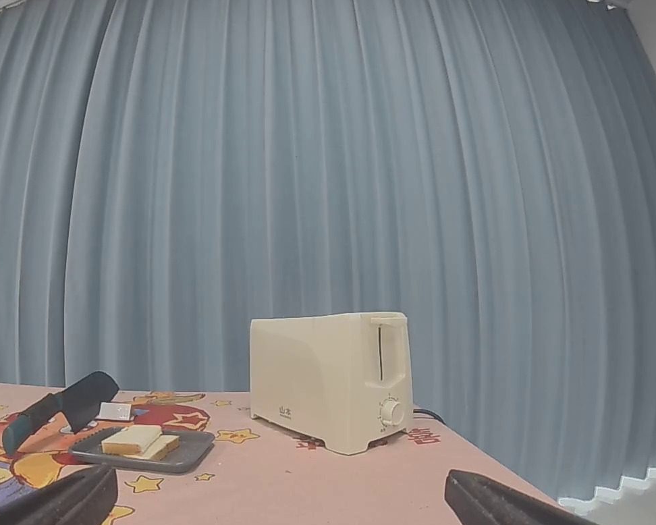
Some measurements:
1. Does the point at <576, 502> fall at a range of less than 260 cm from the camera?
yes
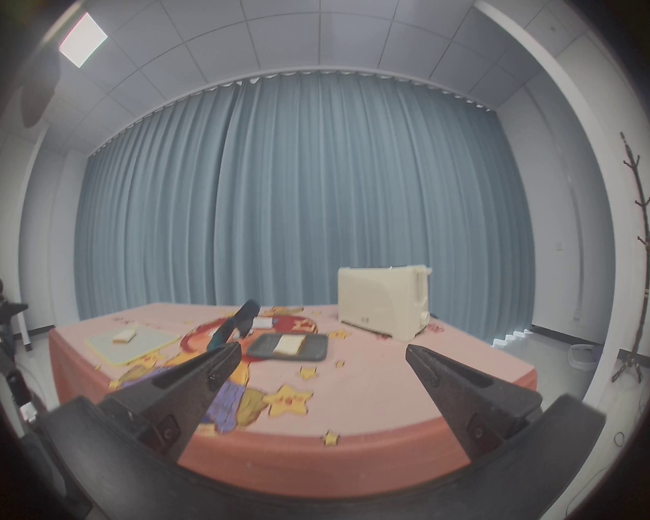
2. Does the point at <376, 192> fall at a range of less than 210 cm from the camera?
yes
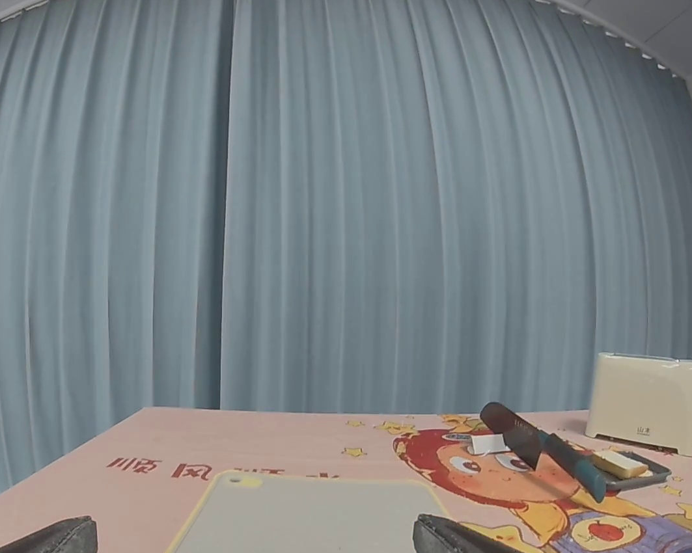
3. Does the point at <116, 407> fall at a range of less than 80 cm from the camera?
no
